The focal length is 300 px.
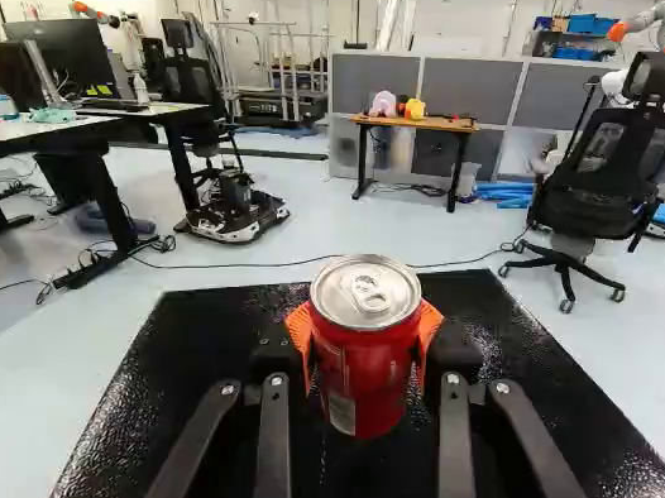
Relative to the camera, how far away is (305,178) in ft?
10.886

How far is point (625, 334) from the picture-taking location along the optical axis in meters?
1.338

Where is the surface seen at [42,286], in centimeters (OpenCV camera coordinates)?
(-155.1, 20.2, 173.8)

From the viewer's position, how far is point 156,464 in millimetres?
231

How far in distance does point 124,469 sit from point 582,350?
169.5cm

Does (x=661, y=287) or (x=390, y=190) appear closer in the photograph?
(x=661, y=287)

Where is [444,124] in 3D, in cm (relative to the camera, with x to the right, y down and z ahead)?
(88.2, -97.7, 231.2)

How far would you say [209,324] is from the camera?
0.363 meters

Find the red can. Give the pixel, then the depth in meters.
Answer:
(374,364), 0.148 meters

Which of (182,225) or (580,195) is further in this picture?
(182,225)

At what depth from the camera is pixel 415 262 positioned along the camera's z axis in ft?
6.302

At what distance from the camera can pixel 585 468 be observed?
0.687 ft

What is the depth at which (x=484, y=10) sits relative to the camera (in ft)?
18.578

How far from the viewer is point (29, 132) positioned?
1.234 metres

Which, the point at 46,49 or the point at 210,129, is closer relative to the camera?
the point at 46,49

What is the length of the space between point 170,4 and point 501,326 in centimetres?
917.2

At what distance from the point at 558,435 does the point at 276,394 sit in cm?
26.2

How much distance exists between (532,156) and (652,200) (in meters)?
1.547
